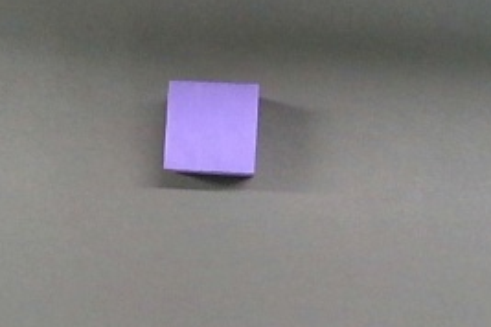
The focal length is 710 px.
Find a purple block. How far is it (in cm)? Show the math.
Pixel: (210, 136)
Opposite edges: (208, 174), (214, 84)
Size in the image = √((214 − 208)² + (174 − 84)²) = 90 px
Real size ≈ 5.9 cm
Distance from the camera = focal length × real size ÷ size in the image = 710 × 5.9 ÷ 90 = 46.5 cm
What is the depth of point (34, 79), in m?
0.54
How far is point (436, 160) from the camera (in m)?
0.53
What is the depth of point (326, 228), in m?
0.53
